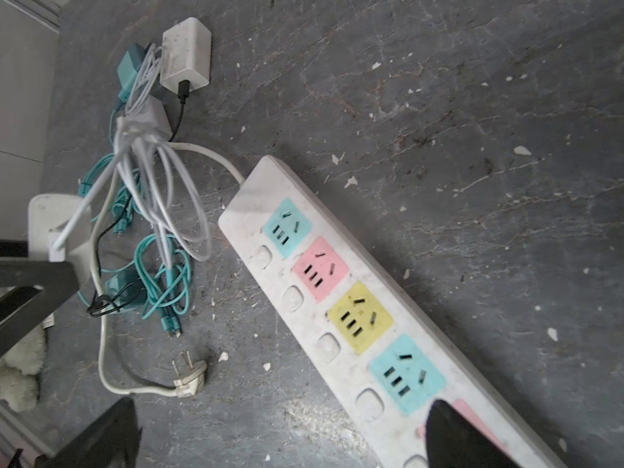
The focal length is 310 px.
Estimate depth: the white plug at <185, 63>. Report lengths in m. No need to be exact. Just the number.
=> 0.33
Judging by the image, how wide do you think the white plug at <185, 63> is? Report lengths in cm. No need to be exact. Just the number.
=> 6
